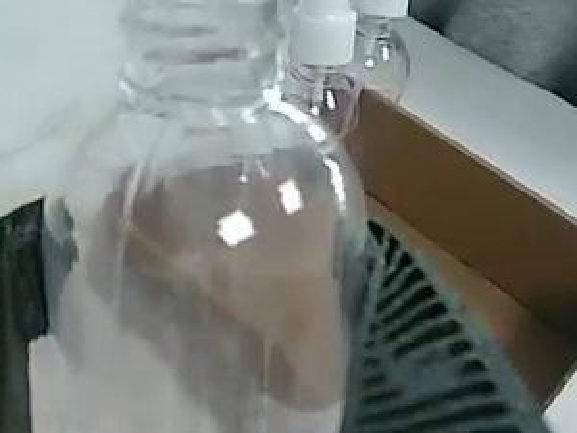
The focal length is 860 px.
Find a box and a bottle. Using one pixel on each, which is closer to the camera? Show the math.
Box: at (545, 283), depth: about 39.5 cm
Bottle: at (206, 231), depth: about 11.1 cm
Depths: 11.1 < 39.5
Closer: bottle
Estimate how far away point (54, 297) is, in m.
0.122
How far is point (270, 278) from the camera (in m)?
0.113
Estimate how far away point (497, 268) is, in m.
0.411
